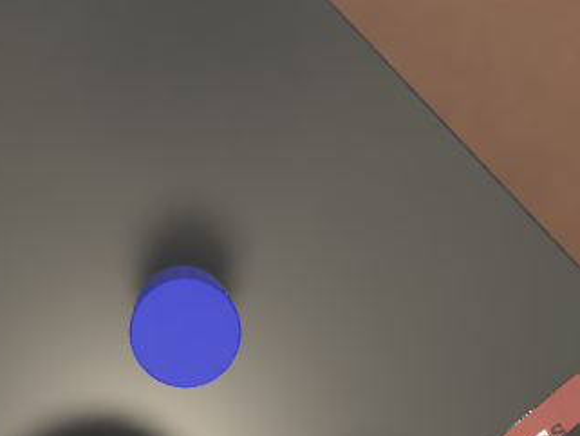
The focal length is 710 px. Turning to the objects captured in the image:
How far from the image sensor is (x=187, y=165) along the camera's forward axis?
0.310 m

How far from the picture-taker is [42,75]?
11.71 inches

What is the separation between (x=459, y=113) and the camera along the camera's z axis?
127.8 centimetres

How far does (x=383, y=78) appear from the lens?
1.062 ft

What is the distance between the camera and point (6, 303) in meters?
0.297

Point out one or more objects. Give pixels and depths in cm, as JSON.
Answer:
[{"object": "cylinder", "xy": [185, 328], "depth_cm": 26.5}]
